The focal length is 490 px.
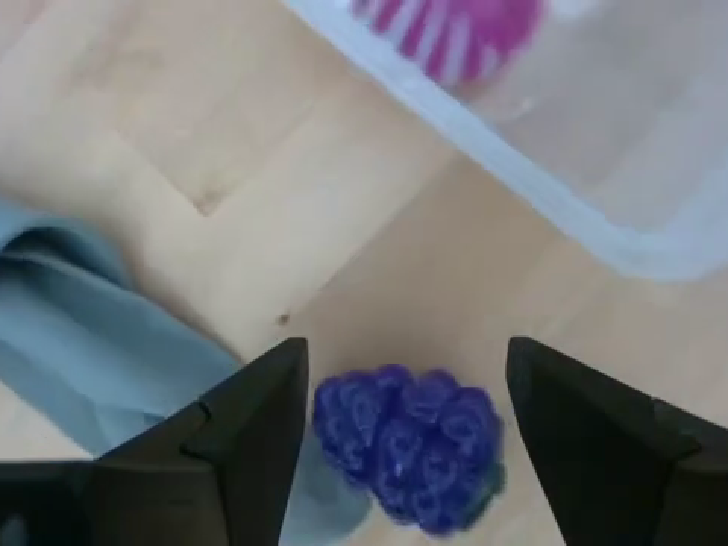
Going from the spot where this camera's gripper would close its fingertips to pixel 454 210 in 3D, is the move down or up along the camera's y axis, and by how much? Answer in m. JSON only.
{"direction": "up", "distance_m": 0.042}

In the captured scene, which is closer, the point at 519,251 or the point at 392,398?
the point at 392,398

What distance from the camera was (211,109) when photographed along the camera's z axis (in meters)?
0.18

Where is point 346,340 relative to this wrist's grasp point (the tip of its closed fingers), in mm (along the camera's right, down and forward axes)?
(-17, 5, 70)

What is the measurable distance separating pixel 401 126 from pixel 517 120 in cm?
4.1

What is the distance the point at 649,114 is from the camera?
0.17 metres

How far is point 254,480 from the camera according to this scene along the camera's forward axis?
70mm

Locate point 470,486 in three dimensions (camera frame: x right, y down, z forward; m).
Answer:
(0.029, 0.057, 0.130)

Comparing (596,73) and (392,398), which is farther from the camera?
(596,73)

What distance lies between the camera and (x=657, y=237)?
17.2 cm

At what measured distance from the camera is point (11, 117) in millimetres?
179

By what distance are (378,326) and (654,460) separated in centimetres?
12.3

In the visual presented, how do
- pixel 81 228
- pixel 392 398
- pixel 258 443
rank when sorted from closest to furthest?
pixel 258 443 → pixel 392 398 → pixel 81 228

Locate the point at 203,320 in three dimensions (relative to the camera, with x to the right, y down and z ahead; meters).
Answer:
(-0.059, 0.018, 0.182)

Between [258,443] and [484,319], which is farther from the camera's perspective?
[484,319]

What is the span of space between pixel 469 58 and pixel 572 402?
126 millimetres

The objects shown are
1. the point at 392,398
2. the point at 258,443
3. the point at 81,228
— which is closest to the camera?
the point at 258,443

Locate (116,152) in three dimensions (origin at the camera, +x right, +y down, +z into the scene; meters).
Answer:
(-0.090, -0.044, 0.178)

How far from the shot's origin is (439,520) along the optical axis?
0.425 ft

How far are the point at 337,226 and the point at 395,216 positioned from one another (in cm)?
2.1

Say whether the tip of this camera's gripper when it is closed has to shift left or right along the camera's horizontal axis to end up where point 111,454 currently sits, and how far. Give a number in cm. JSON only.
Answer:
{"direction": "left", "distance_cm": 4.2}

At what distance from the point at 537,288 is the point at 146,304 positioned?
0.450 feet

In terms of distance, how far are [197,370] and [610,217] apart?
15.3 cm

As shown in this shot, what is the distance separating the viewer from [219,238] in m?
0.18

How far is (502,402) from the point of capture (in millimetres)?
178

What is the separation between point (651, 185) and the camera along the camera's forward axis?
0.17 metres

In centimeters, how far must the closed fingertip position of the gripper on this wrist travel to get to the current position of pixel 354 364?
7.4
